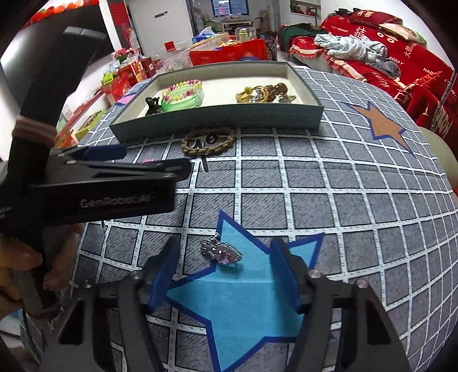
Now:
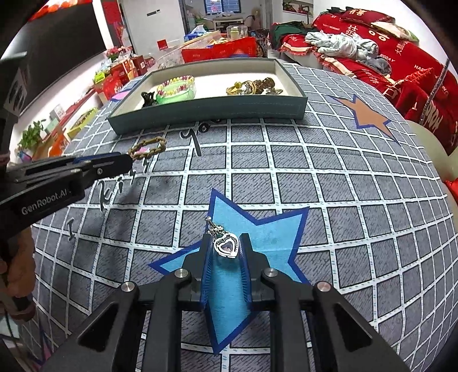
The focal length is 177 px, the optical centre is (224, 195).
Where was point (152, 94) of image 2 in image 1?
[157, 99]
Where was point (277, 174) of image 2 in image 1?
[291, 194]
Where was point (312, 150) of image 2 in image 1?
[328, 166]
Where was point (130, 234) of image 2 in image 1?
[132, 256]
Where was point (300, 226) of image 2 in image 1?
[314, 254]
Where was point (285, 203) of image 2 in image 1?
[299, 229]
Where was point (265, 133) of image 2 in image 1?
[278, 146]
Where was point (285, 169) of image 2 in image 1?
[299, 189]
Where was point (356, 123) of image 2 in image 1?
[372, 134]
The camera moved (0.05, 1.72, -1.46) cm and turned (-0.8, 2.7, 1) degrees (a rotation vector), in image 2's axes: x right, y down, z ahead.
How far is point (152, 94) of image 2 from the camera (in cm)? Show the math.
Match in image 1: (157, 99)
Lens distortion: too large to triangulate
Depth by eye ≈ 24.8 cm
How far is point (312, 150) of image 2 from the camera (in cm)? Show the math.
Match in image 1: (328, 166)
Lens distortion: too large to triangulate
Depth by eye ≈ 17.8 cm
